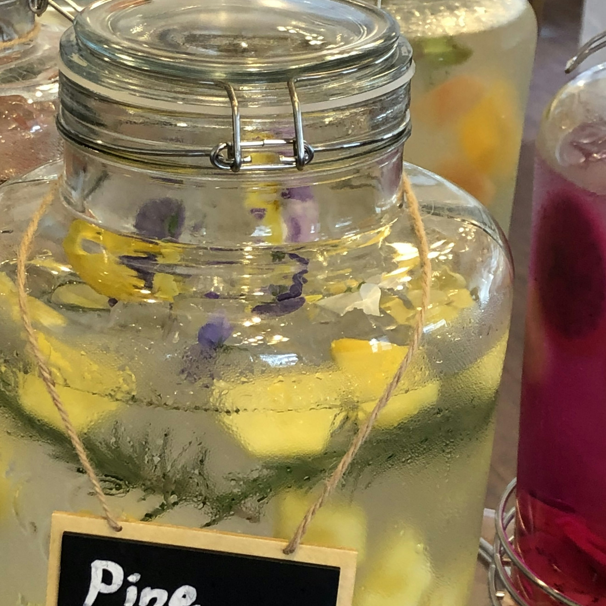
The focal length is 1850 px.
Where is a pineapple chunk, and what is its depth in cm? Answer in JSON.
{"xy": [282, 413], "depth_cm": 70.0}
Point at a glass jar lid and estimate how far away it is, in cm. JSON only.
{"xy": [232, 74], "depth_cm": 68.4}
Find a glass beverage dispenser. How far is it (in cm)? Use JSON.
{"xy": [230, 421], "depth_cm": 70.3}
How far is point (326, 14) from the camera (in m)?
0.764
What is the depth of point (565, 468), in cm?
94.2
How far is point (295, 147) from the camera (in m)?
0.676
